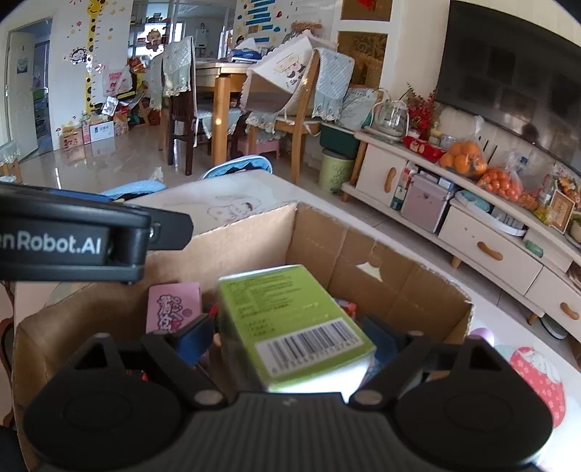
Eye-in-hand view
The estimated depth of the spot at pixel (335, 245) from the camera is 0.281 m.
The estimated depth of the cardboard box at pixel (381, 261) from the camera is 0.251 m.
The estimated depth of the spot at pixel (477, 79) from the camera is 0.869 m.
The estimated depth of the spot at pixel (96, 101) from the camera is 2.138 m.
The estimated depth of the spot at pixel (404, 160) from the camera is 1.145 m.
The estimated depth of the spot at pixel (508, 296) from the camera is 1.015 m.
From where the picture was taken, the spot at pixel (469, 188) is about 0.935 m away.
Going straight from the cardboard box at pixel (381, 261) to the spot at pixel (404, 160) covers 1.102 m.
